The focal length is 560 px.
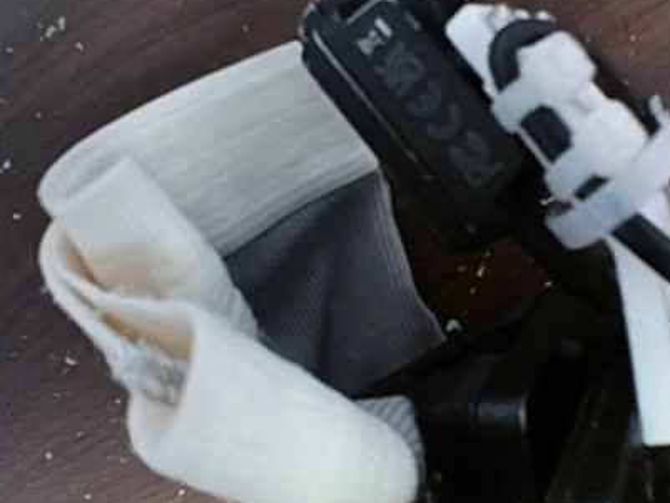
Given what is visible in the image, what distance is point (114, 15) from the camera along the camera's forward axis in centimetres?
16.6

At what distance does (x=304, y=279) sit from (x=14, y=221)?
0.347 feet

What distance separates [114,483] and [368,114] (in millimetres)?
163

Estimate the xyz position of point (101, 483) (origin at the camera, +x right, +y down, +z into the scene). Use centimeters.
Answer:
(-8.5, 8.2, 17.8)

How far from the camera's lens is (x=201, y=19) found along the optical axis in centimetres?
16.4

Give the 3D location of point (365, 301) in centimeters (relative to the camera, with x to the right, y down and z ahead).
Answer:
(0.8, 1.4, 15.9)

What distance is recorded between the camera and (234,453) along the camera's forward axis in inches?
2.96

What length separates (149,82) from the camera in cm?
16.6

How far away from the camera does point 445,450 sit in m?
0.088

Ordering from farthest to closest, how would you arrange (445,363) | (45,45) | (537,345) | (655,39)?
(45,45) > (655,39) > (445,363) > (537,345)

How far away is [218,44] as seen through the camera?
0.164m

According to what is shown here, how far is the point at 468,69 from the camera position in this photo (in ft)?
0.249

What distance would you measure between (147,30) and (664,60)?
0.546 ft

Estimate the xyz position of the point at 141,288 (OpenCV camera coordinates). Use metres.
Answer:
(-0.032, 0.006, 0.089)

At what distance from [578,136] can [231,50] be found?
126 mm

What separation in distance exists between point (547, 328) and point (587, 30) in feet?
0.343

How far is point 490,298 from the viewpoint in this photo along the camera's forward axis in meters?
0.160

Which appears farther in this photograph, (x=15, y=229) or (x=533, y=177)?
(x=15, y=229)

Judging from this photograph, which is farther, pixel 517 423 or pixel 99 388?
pixel 99 388

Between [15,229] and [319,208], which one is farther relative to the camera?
[15,229]

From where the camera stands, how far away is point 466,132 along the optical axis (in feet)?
0.253

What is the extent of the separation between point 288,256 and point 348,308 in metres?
0.023

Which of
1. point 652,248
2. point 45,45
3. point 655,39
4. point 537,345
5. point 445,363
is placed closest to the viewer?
point 652,248
